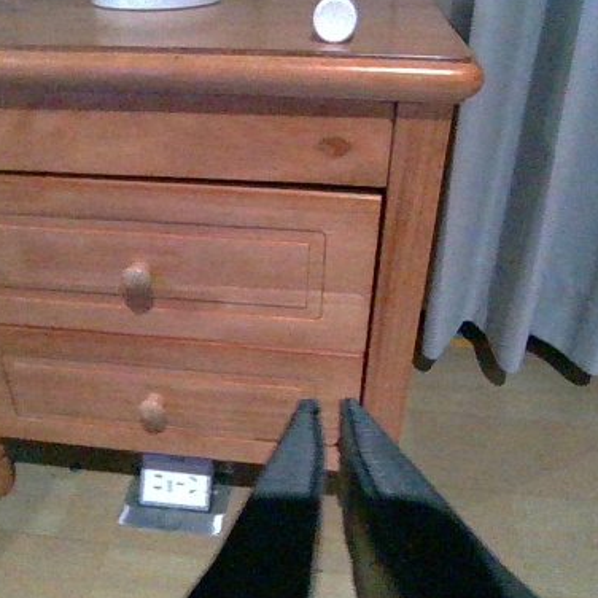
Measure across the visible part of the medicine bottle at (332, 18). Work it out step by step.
Physical size ≈ 3.1 cm
Edge pixels: (312, 18), (357, 18)
Apparent size = 357 − 312 = 45 px
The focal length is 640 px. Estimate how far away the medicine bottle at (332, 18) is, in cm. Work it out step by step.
Depth = focal length × physical size / apparent size = 640 × 3.1 / 45 = 44.1 cm
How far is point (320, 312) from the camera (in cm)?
53.5
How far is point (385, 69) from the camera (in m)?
0.414
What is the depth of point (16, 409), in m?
0.651
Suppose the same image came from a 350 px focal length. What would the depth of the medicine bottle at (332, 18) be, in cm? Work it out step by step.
Depth = focal length × physical size / apparent size = 350 × 3.1 / 45 = 24.1 cm
